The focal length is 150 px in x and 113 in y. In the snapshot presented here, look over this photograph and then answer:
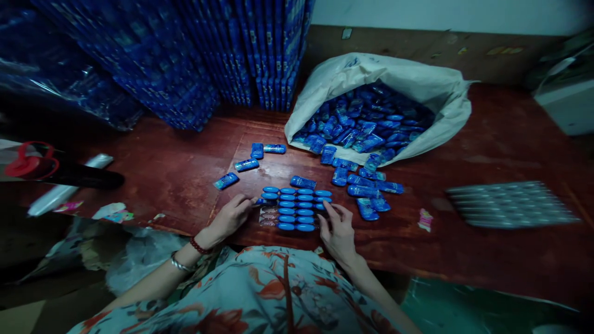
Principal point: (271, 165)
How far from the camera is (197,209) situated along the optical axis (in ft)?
1.30

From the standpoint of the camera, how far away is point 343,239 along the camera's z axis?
0.925 feet

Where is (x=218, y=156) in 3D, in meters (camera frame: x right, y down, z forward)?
(-0.169, -0.040, 0.464)

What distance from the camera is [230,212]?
0.918 ft

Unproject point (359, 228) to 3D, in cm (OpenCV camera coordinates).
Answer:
(22.0, 20.8, 36.8)

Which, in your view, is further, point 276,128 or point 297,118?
point 276,128

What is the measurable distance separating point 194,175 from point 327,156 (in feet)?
1.32

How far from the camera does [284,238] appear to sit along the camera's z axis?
1.184 ft

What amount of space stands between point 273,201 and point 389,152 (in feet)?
1.22

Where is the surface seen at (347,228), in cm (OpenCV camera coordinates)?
(14.8, 16.4, 28.7)

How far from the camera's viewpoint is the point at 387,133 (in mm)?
432

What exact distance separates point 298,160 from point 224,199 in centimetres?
26.2

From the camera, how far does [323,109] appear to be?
45.3 cm

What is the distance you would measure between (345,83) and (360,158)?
262mm

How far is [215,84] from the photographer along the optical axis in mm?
486

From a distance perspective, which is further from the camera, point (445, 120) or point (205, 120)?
point (205, 120)

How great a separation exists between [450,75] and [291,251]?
60.8cm

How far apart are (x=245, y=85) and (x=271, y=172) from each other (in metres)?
0.37

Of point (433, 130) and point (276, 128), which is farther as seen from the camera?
point (276, 128)

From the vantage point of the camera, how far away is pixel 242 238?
36.5 cm

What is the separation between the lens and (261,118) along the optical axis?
0.55 m
